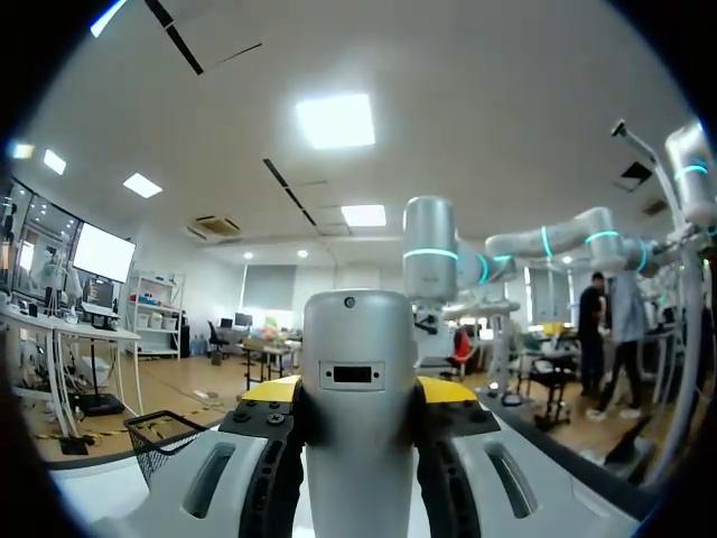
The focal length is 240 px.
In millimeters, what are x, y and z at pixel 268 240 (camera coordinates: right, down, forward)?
(-1872, -724, 4339)

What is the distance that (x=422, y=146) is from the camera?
79.10 inches

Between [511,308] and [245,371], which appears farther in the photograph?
[245,371]

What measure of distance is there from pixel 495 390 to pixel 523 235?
1966 millimetres

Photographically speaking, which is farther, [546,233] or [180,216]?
[180,216]

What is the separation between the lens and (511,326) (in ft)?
6.798

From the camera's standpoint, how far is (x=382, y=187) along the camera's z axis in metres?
2.774

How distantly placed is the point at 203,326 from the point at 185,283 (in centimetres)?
110.8

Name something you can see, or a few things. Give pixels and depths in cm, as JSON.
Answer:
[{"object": "probe", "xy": [359, 427], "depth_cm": 7.4}]

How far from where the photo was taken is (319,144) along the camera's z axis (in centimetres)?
191.0

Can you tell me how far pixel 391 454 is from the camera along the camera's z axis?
73 millimetres

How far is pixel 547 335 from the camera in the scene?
3.494 meters

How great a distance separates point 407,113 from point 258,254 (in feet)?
14.449

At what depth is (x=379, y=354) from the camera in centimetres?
8.1

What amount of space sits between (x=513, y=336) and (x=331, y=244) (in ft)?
11.394

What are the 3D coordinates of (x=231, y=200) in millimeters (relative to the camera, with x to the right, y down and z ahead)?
(-1897, -1106, 2886)

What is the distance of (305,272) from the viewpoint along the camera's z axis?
5316mm

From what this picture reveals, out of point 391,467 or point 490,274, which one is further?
point 490,274
